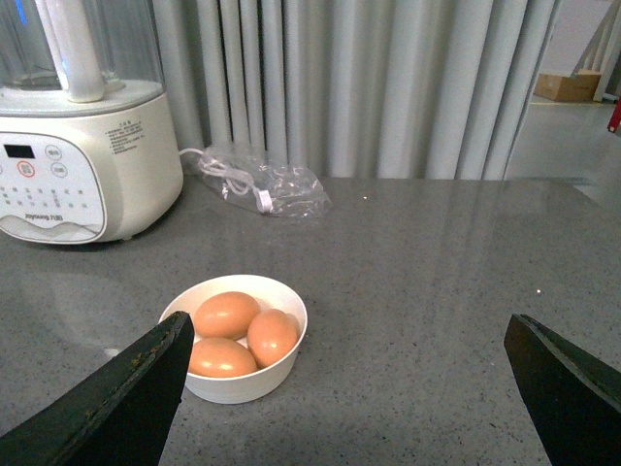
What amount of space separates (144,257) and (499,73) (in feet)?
1.925

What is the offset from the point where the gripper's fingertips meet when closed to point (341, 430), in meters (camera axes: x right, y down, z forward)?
(0.014, 0.116, 0.177)

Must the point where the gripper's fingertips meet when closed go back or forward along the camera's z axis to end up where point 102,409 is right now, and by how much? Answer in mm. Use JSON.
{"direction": "back", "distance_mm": 34}

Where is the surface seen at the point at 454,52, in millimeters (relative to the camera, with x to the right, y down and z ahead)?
(226, -291, 604)

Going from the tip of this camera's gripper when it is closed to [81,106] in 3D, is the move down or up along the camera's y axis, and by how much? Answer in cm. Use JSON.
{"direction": "up", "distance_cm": 16.1}

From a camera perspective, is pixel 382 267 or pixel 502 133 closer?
pixel 382 267

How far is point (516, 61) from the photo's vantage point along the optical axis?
23.33 inches

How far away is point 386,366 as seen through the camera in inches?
12.87

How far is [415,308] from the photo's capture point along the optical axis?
0.392m

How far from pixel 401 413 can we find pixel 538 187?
54.3 centimetres

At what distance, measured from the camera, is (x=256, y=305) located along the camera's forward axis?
347 millimetres

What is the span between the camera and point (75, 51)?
15.14 inches

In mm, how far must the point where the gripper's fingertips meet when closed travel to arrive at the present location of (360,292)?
318

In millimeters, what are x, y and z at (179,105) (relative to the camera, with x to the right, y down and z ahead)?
(-218, -220, 640)

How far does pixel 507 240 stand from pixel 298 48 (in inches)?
16.26

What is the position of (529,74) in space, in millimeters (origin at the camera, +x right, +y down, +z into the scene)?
(341, -255, 597)

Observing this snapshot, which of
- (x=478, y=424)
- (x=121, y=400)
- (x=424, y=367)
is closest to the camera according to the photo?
(x=121, y=400)

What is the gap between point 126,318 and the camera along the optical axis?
37.7cm

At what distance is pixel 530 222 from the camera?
22.05 inches

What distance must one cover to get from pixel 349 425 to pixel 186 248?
0.306 metres

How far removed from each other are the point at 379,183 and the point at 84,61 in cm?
46.7

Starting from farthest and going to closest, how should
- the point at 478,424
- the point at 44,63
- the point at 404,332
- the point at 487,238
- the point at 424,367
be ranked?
the point at 487,238
the point at 44,63
the point at 404,332
the point at 424,367
the point at 478,424

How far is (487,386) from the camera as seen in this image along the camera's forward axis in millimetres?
310

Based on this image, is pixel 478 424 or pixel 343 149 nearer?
pixel 478 424

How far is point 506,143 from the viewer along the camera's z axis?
66.9cm

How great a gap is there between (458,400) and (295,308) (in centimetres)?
14.8

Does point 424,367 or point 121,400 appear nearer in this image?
point 121,400
